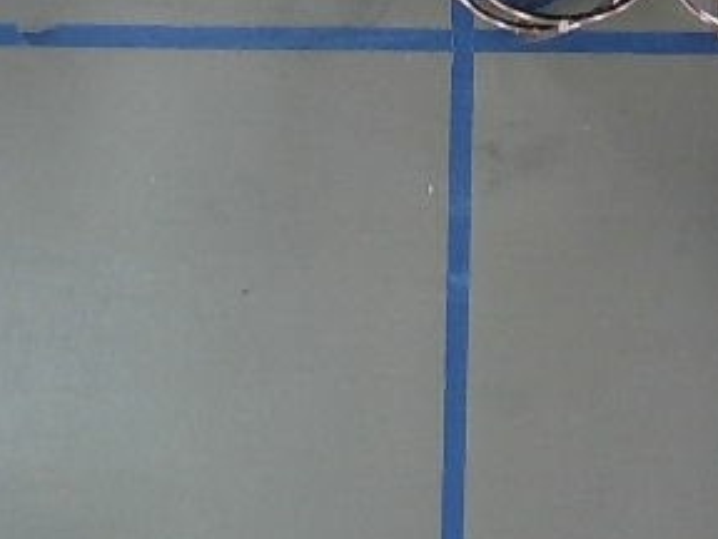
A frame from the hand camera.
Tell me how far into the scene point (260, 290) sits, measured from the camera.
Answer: 510 millimeters.
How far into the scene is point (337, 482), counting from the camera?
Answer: 522 millimeters.
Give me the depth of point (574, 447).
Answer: 516 millimeters.
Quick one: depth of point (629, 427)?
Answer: 514 millimeters.
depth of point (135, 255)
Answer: 510 millimeters.
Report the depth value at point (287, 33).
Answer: 491 millimeters.
